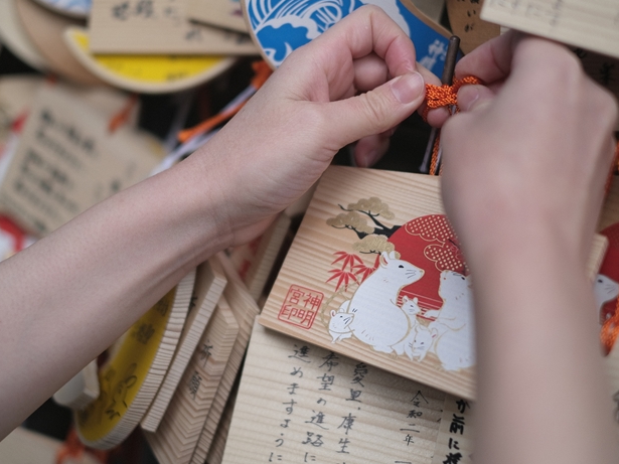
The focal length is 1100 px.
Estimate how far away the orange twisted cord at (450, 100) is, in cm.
51.0
